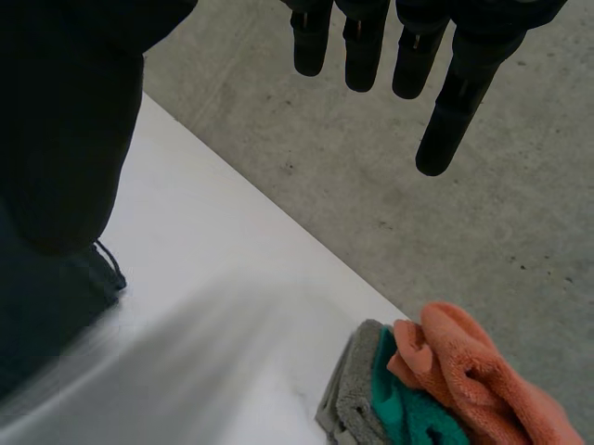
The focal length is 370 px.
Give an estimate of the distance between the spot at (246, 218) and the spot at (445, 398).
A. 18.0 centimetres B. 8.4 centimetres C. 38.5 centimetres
C
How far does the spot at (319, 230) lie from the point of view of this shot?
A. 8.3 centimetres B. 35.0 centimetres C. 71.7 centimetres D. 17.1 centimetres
C
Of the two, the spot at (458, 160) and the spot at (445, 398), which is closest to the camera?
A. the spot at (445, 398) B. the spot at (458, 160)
A
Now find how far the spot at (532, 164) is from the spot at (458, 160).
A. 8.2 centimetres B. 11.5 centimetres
B
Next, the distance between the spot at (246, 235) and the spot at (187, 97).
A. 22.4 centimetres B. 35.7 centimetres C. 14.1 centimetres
B
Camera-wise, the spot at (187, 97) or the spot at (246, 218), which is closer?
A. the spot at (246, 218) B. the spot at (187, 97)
A
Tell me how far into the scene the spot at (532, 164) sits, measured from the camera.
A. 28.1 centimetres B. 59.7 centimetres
B
